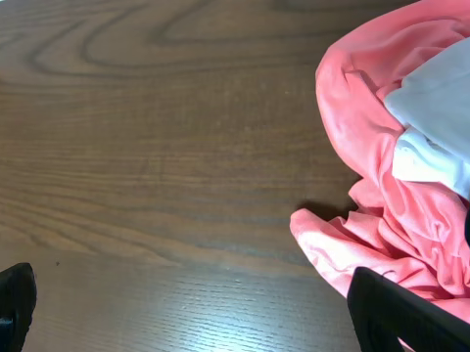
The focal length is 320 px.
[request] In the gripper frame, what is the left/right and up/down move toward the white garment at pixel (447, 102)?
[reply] Go 16.7 cm to the right and 2.9 cm up.
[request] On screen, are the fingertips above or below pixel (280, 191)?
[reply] The fingertips appear below pixel (280, 191) in the camera image.
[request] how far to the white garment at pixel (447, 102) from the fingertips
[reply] About 21.8 cm straight-line.
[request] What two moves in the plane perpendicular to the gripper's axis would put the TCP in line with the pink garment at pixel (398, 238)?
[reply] The alignment correction needed for the pink garment at pixel (398, 238) in the end effector's frame is 14.2 cm to the right and 6.0 cm down.
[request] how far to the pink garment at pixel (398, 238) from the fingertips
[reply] About 18.9 cm straight-line.
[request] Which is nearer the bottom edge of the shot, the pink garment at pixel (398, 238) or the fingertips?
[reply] The fingertips are nearer the bottom of the shot than the pink garment at pixel (398, 238).
